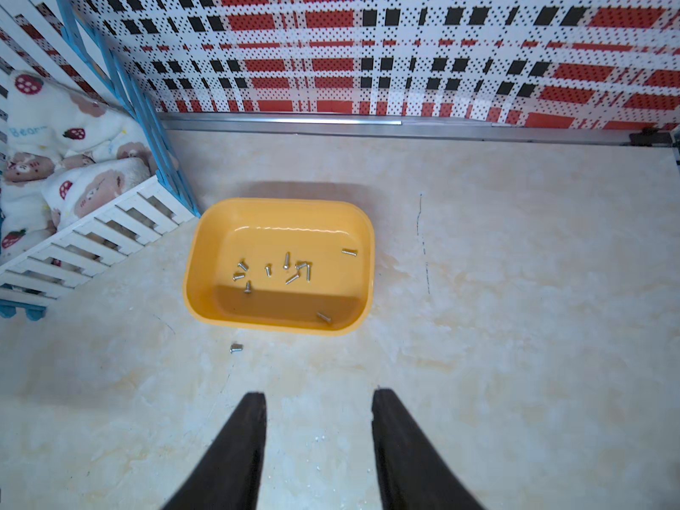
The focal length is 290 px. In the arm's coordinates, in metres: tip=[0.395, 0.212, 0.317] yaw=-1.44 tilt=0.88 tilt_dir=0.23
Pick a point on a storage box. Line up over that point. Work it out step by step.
Storage box: at (281, 211)
Spot straight below the gripper: (343, 391)
Gap right in the image ≈ -0.080 m
Gap up in the image ≈ 0.222 m
Image right, in the arm's axes = (cos(yaw), sin(yaw)) = (cos(-1.44), sin(-1.44)) = (0.130, -0.991)
Image up, in the arm's axes = (-sin(yaw), cos(yaw)) = (0.991, 0.130)
Move = gap right * image right + gap up * image up = -0.080 * (0.130, -0.991) + 0.222 * (0.991, 0.130) = (0.210, 0.108) m
Target = tip + move = (0.395, 0.212) + (0.210, 0.108) = (0.605, 0.320) m
Distance to move = sqrt(0.210^2 + 0.108^2) = 0.236 m
Lined up already (within 0.02 m)? 0.236 >= 0.02, so no
